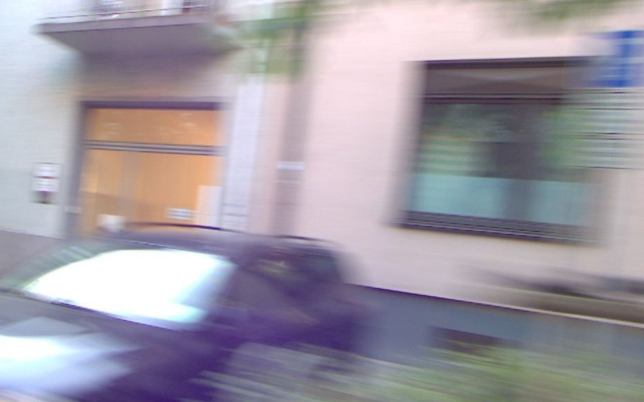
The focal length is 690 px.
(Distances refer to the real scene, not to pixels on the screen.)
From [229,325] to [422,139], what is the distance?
577cm

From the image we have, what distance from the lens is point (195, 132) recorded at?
14.5 meters

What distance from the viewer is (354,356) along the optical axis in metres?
6.13

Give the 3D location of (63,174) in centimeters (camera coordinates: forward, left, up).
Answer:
(1085, 424, 44)

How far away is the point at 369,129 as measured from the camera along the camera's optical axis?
29.1 feet

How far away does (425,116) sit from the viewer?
932cm

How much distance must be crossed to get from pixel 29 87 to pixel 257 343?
8.84 meters

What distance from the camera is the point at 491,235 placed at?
8157 mm

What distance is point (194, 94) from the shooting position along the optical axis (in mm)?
10040

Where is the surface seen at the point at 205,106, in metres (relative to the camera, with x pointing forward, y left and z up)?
(10.10, 1.73, 1.34)

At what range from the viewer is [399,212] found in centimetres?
873

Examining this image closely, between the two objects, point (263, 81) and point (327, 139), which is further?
point (327, 139)

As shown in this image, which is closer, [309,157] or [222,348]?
[222,348]

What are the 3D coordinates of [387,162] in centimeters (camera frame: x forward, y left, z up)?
(874, -76, 45)

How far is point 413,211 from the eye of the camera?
8.92 meters

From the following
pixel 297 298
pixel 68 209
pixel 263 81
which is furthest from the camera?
pixel 68 209

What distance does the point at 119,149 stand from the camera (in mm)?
10868

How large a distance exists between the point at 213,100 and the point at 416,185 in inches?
122

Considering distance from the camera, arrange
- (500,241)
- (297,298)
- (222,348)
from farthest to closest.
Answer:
(500,241), (297,298), (222,348)

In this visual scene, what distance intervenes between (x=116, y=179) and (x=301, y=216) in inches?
181

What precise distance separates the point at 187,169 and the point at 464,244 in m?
7.61

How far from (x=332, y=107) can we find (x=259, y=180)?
1334mm

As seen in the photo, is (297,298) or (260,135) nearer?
(297,298)
